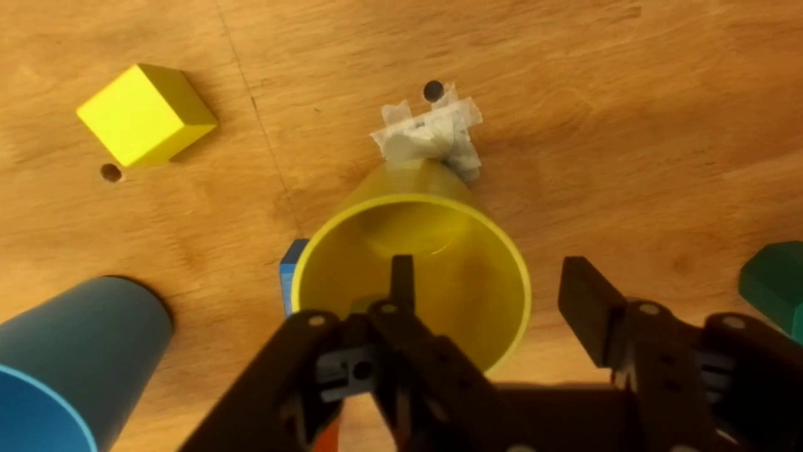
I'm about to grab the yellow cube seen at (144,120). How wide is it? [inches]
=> 1.7 in.
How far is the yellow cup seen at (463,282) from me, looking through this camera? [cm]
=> 19.9 cm.
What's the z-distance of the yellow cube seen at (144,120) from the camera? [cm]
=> 18.3 cm.
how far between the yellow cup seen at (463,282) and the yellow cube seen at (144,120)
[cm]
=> 14.6 cm.
